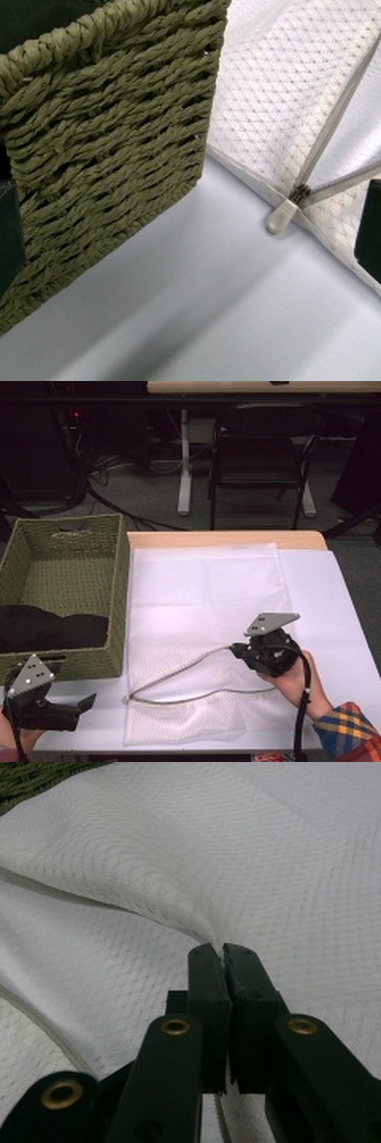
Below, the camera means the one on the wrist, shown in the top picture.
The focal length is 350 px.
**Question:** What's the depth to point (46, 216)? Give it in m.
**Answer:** 0.125 m

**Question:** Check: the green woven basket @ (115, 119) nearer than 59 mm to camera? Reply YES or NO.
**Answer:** NO

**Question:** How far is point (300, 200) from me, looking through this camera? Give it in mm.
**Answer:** 197 mm

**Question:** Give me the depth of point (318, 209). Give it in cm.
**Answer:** 19.6 cm

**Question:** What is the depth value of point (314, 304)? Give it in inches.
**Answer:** 6.9 in

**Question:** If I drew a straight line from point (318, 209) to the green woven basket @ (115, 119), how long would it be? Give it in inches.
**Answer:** 5.1 in

